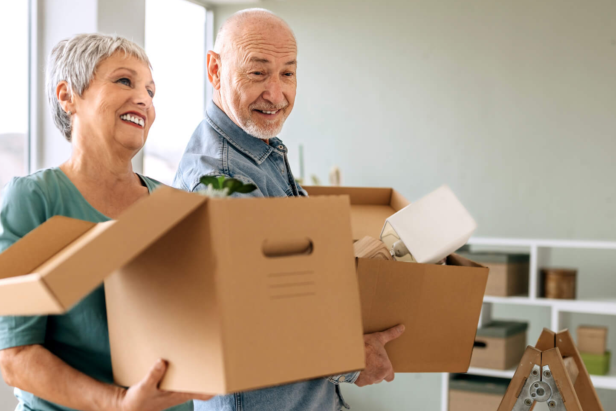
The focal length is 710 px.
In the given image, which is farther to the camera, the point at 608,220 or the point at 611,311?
the point at 608,220

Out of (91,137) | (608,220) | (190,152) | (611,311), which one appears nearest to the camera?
(91,137)

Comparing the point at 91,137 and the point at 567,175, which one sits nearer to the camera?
the point at 91,137

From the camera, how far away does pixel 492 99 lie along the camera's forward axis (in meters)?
3.90

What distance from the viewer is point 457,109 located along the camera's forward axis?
398cm

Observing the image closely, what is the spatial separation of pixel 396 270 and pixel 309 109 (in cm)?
324

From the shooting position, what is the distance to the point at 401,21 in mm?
4133

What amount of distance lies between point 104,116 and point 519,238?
3047 millimetres

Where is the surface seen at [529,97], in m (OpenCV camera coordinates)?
(1.17, -0.57, 3.82)

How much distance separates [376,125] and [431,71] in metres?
0.43

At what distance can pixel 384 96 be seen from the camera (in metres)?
4.18

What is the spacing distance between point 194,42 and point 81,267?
12.8 ft

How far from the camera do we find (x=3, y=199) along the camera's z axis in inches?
40.6

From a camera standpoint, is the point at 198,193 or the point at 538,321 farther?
the point at 538,321

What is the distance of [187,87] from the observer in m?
4.34

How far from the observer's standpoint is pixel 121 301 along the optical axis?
0.96 metres

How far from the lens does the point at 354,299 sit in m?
0.95

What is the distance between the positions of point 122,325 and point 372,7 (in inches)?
140

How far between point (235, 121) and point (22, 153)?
2.28m

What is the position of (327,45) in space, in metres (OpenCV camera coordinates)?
(0.11, -0.96, 4.35)

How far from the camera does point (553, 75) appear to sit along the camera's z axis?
3770 millimetres

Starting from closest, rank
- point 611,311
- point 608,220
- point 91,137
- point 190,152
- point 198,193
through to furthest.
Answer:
point 198,193 → point 91,137 → point 190,152 → point 611,311 → point 608,220

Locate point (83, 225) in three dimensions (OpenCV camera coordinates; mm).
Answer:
(-308, 27, 972)
